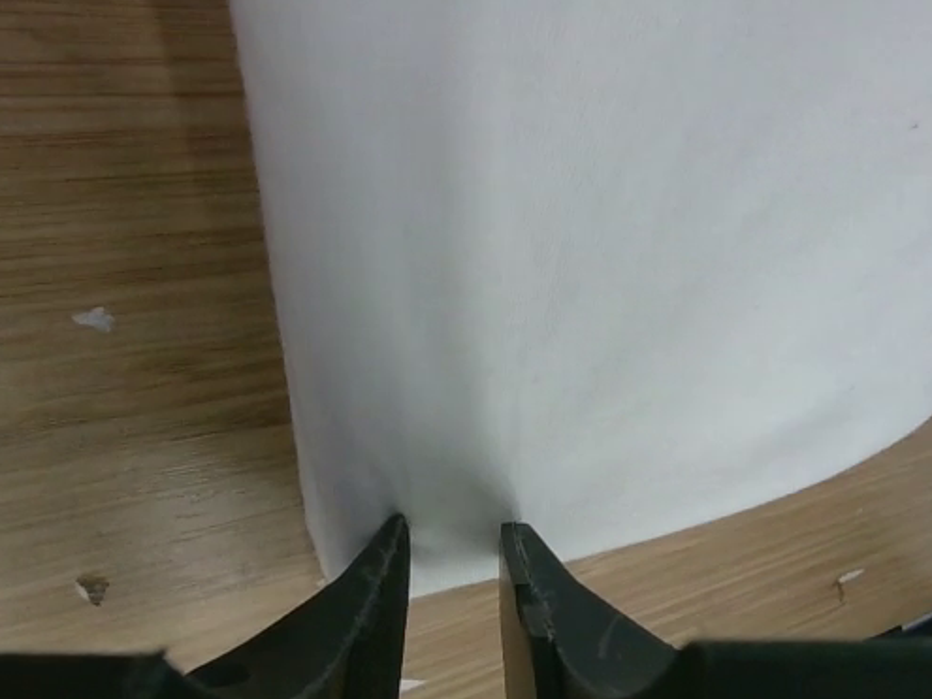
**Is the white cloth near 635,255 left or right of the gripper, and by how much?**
Right by 2.9 centimetres.

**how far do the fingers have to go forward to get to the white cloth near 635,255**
Approx. 1.4 centimetres.

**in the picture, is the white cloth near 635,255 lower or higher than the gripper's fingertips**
Higher.

